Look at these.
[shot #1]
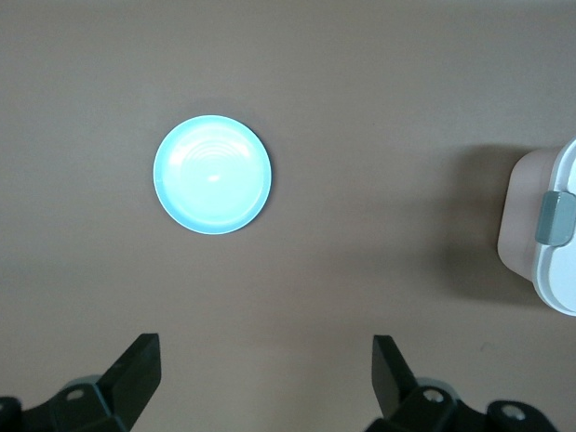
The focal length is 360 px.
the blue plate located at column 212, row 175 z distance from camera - 0.579 metres
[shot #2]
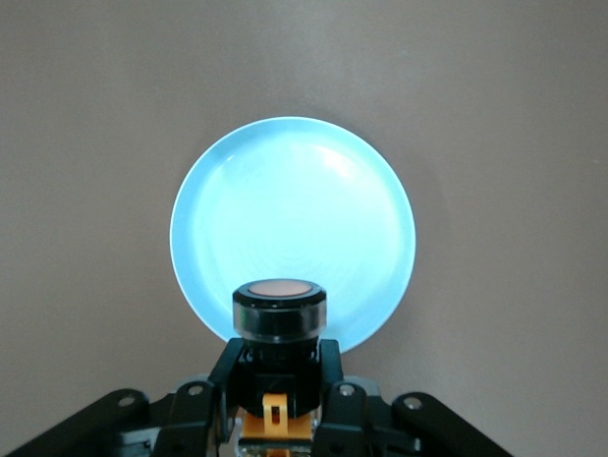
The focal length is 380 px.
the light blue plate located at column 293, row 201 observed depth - 0.300 metres
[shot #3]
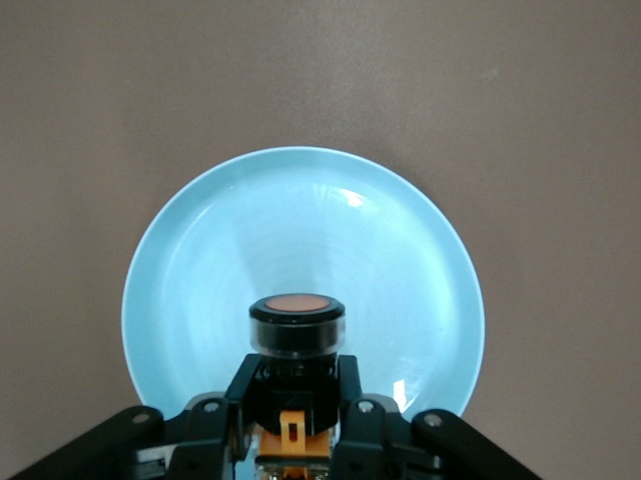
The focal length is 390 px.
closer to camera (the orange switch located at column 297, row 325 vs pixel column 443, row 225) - the orange switch located at column 297, row 325
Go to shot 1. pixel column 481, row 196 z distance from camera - 0.577 metres
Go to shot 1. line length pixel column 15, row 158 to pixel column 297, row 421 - 0.655 metres
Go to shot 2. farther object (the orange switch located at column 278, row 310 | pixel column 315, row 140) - pixel column 315, row 140
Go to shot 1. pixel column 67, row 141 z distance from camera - 0.582 metres
